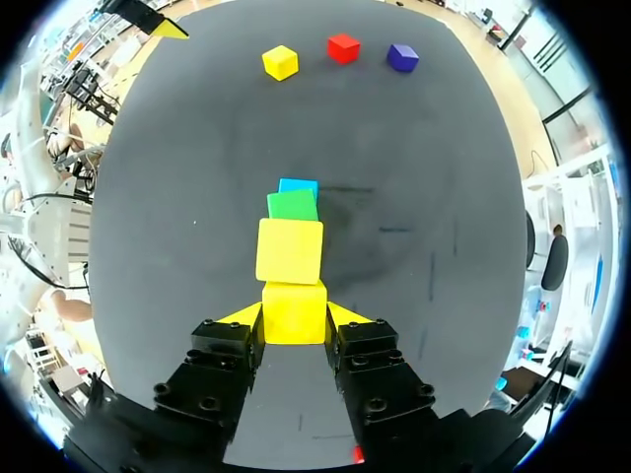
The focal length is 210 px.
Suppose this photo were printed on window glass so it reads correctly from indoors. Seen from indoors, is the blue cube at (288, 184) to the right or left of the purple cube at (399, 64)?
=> left
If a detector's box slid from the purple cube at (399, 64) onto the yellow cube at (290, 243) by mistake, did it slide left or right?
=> left
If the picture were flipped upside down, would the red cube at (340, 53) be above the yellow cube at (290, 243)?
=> no
